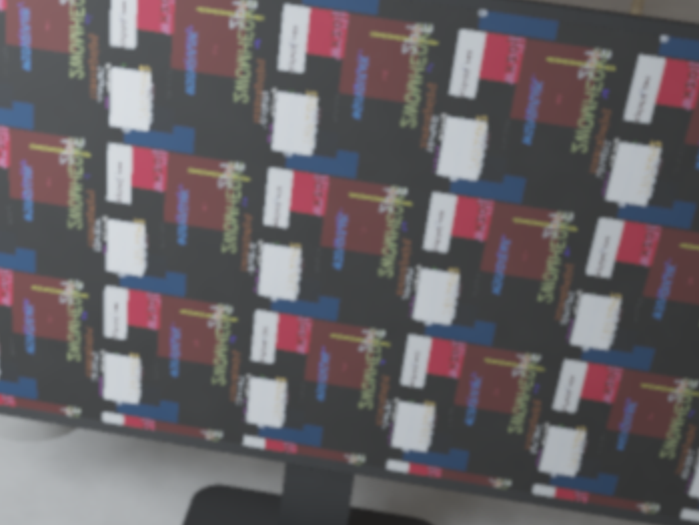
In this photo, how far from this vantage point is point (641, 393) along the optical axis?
83.5 cm

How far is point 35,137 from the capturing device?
2.615 ft

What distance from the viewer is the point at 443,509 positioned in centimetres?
104.4

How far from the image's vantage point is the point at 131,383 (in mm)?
880

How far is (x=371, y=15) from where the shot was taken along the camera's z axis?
735 millimetres

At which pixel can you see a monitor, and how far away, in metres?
(361, 247), 0.807 metres

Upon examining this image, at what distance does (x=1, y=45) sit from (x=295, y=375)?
310 millimetres

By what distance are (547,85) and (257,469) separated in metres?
0.487

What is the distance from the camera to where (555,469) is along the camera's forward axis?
0.872m

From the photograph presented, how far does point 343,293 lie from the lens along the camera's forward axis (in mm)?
825

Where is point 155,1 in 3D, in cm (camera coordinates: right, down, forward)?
(-12.4, -16.7, 74.6)

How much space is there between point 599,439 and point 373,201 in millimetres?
248

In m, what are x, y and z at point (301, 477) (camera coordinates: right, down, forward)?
(-0.038, 0.169, 0.914)

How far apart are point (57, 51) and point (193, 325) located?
218mm

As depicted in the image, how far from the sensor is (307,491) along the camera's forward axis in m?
0.919
